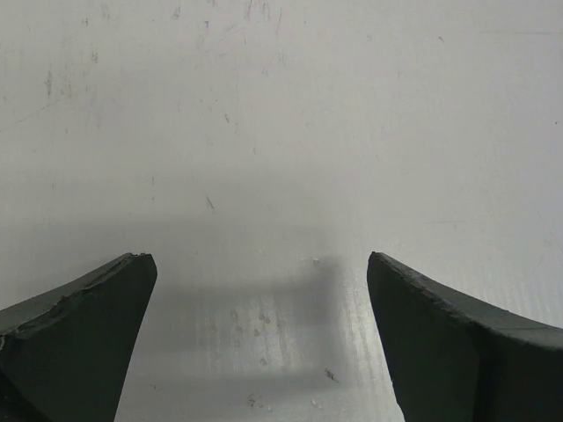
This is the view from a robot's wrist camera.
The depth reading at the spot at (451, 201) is 221 mm.
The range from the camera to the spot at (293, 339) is 181 mm.
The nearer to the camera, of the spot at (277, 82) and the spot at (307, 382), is the spot at (307, 382).
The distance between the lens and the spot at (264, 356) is 173 mm.
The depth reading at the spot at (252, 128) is 220 mm.
